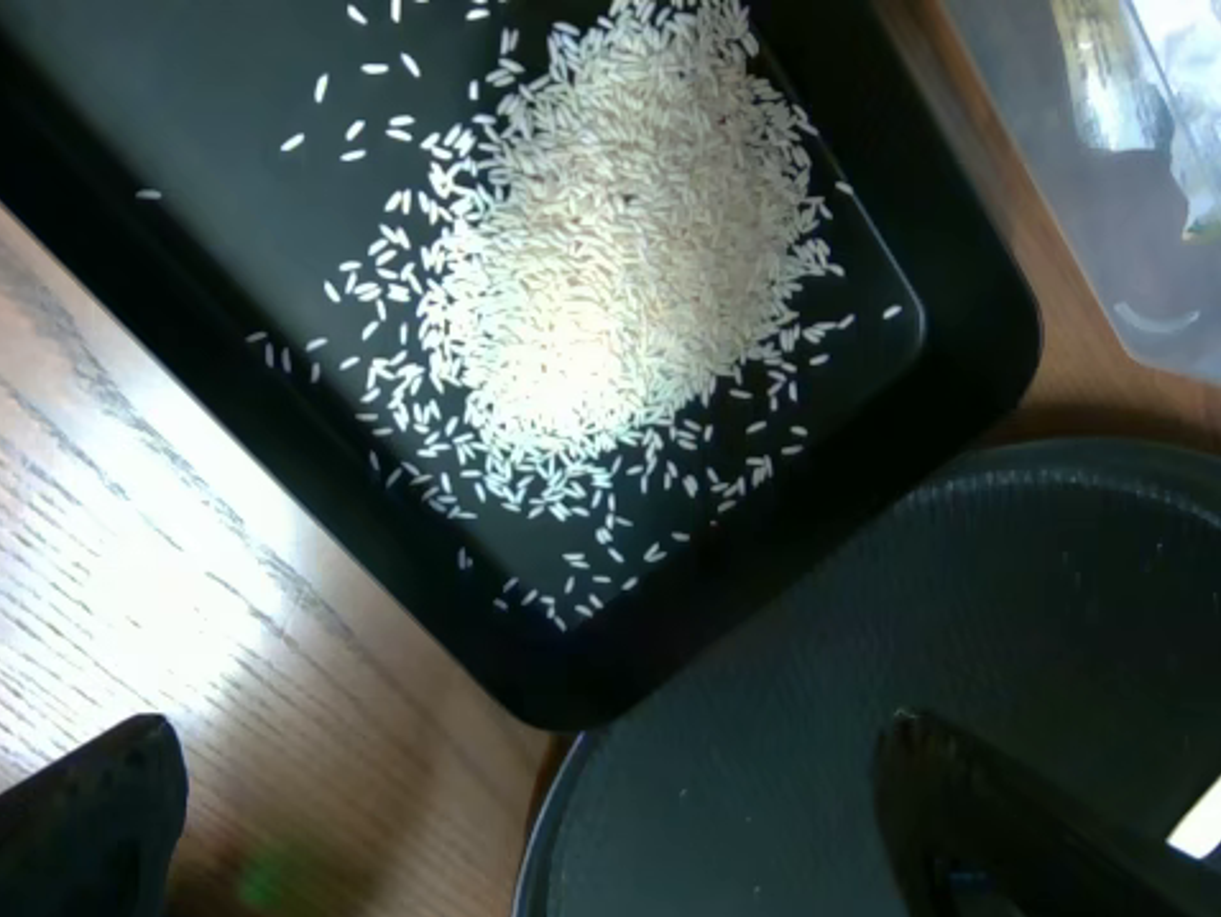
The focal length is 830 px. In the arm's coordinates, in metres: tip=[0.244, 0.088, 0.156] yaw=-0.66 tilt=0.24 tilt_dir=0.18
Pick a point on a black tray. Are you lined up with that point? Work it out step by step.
Black tray: at (93, 100)
Where the gripper would land: (445, 422)
Offset right in the picture ≈ -0.091 m
Offset up in the picture ≈ 0.089 m
Picture right, in the arm's axes = (cos(yaw), sin(yaw)) = (cos(-0.66), sin(-0.66)) = (0.790, -0.613)
Picture up, in the arm's axes = (-sin(yaw), cos(yaw)) = (0.613, 0.790)
Move = offset right · picture right + offset up · picture up = -0.091 · (0.790, -0.613) + 0.089 · (0.613, 0.790) = (-0.017, 0.126) m
Target = tip + move = (0.244, 0.088) + (-0.017, 0.126) = (0.227, 0.214) m
Distance to move = √((-0.017)² + 0.126²) = 0.127 m
Lined up (within 0.02 m)? 0.127 ≥ 0.02, so no
